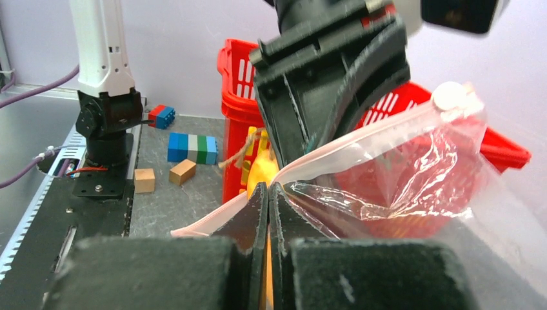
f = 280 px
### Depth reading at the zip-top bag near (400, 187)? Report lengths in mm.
148 millimeters

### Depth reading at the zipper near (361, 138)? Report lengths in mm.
137 millimeters

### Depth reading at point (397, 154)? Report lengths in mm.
145 millimeters

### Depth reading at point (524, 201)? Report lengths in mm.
566 millimeters

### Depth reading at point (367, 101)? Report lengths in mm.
198 millimeters

